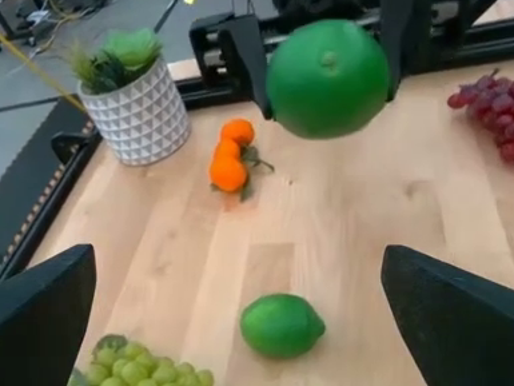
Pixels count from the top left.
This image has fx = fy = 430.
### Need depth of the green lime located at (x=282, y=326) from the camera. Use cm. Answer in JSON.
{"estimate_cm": 35.0}

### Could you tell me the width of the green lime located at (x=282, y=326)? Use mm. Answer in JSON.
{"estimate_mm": 68}

